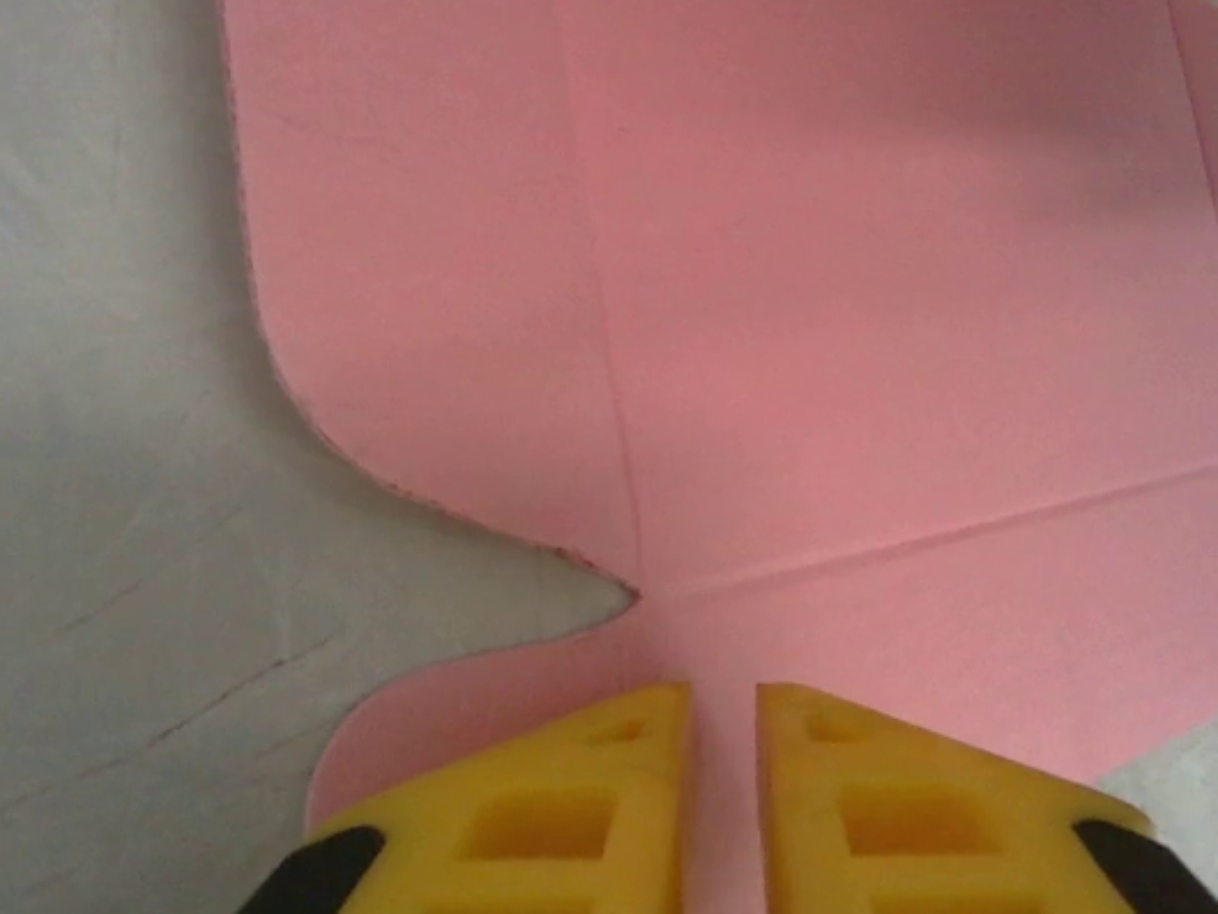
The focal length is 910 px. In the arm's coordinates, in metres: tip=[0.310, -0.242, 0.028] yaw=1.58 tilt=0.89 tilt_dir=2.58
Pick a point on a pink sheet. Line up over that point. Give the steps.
Pink sheet: pixel (788, 229)
Spot straight below the gripper: (681, 727)
Error right in the image ≈ 0.014 m
Error up in the image ≈ 0.062 m
Image right, in the arm's axes = (cos(yaw), sin(yaw)) = (cos(1.58), sin(1.58)) = (-0.009, 1.000)
Image up, in the arm's axes = (-sin(yaw), cos(yaw)) = (-1.000, -0.009)
Move = error right × image right + error up × image up = 0.014 × (-0.009, 1.000) + 0.062 × (-1.000, -0.009) = (-0.062, 0.013) m
Target = tip + move = (0.310, -0.242) + (-0.062, 0.013) = (0.248, -0.229) m
Distance to move = √((-0.062)² + 0.013²) = 0.063 m
Lined up to begin with (within 0.02 m)? 0.063 ≥ 0.02, so no
